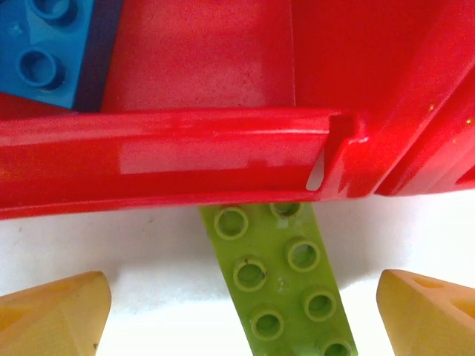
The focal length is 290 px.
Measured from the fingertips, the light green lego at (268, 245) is 1.9 cm away.
